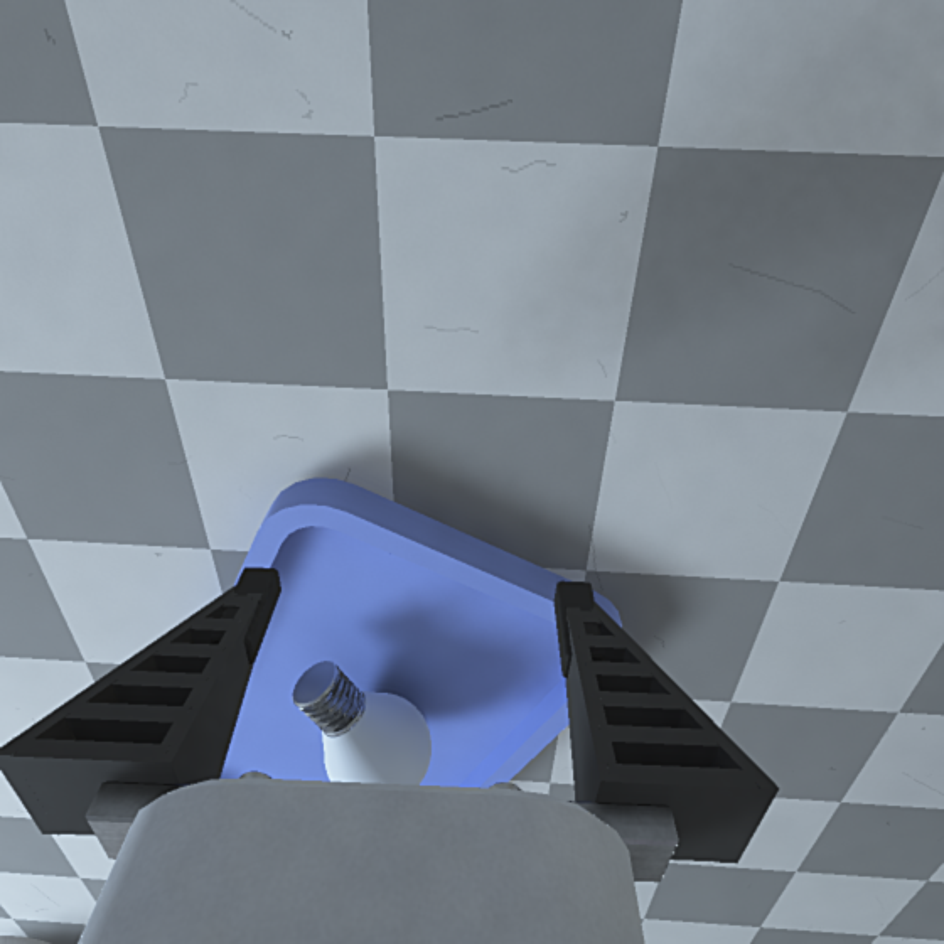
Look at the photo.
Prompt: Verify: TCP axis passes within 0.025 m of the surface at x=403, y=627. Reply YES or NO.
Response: NO

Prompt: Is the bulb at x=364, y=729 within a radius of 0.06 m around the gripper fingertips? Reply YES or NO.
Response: NO

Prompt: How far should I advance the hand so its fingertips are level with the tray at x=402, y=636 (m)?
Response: 0.042 m

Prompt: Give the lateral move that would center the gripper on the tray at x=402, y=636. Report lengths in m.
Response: left 0.012 m

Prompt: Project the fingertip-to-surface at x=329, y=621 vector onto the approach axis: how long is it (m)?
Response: 0.042 m

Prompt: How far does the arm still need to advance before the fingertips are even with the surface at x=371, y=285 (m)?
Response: 0.045 m

